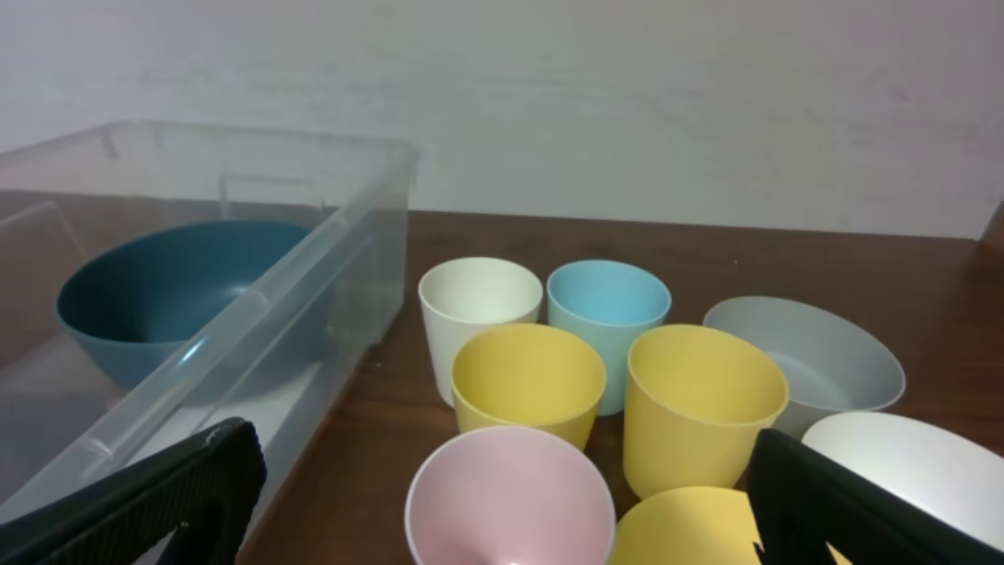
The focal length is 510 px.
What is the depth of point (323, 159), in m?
0.408
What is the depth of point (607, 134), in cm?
55.7
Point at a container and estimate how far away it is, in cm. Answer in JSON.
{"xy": [130, 179], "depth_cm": 42.4}
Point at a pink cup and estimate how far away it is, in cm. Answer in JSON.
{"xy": [510, 503], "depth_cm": 23.0}
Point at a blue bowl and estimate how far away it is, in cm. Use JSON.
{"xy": [148, 292], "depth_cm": 36.2}
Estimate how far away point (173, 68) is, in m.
0.549
